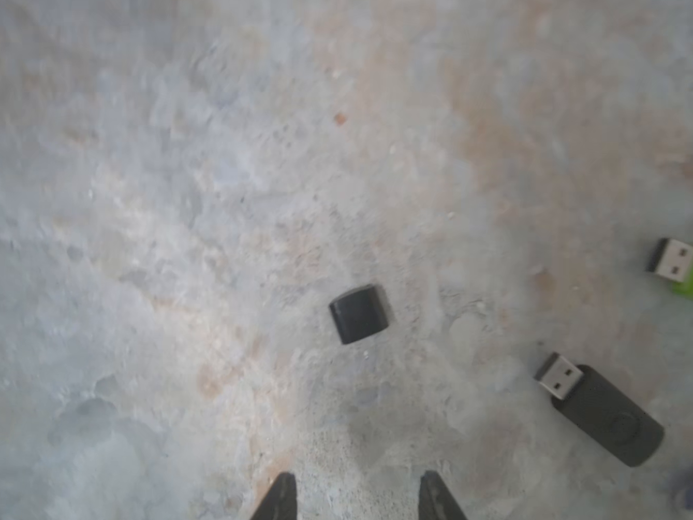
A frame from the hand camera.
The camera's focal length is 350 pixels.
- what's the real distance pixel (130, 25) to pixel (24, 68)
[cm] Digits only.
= 3.5
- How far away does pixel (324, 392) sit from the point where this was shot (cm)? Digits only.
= 12.8
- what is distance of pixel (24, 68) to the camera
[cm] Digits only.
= 11.7
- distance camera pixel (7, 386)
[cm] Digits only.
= 12.4
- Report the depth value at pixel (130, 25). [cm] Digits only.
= 11.7
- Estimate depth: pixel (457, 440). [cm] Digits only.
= 13.0
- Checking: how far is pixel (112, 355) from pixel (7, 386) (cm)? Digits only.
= 3.8
